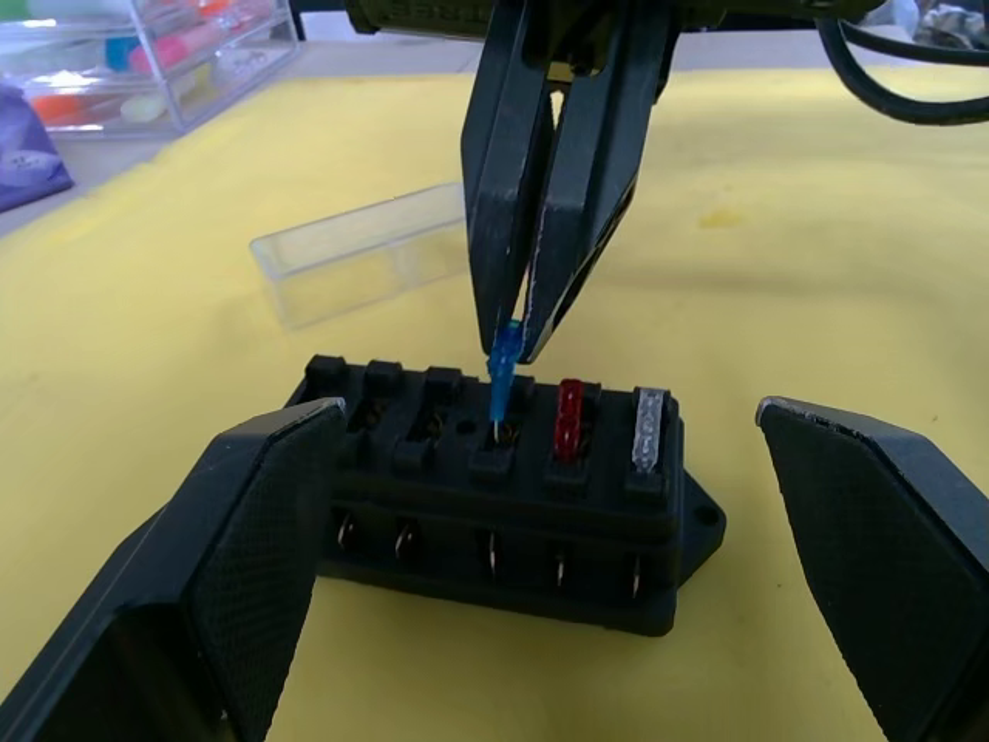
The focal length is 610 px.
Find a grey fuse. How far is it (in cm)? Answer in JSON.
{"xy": [649, 425], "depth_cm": 11.9}
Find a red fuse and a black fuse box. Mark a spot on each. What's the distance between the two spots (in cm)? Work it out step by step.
Red fuse: pixel (570, 413), depth ≈ 12.4 cm
Black fuse box: pixel (465, 541), depth ≈ 12.7 cm
Gap across the image ≈ 3.5 cm
Depth gap = 12.7 - 12.4 = 0.3 cm
Total distance = √(gap across the image² + depth gap²) = √(3.5² + 0.3²) = 3.5 cm
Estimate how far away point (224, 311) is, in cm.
22.8
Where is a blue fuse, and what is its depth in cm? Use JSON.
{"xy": [502, 379], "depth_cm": 11.8}
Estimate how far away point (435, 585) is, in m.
0.128
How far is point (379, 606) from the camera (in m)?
0.131
